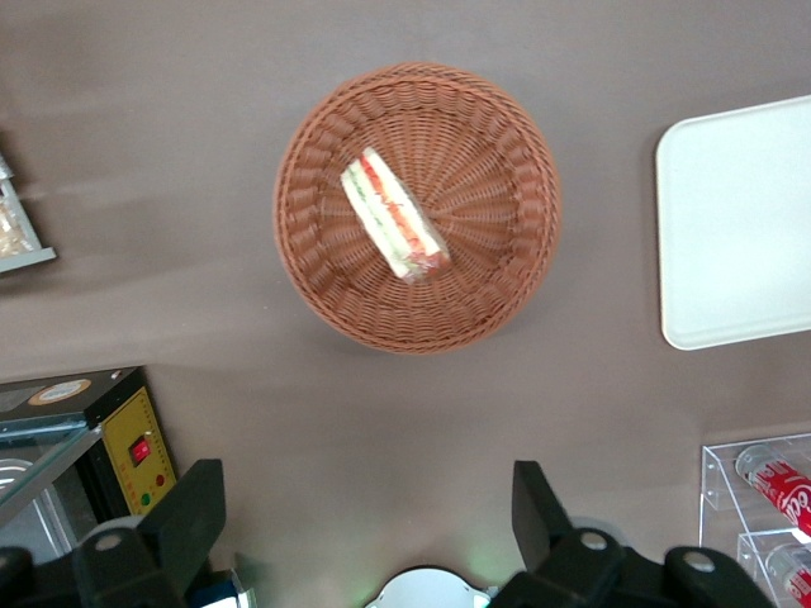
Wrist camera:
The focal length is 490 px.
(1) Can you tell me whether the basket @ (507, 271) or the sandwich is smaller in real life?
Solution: The sandwich
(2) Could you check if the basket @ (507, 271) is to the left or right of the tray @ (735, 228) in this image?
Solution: Left
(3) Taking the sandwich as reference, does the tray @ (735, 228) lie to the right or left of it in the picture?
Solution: Right
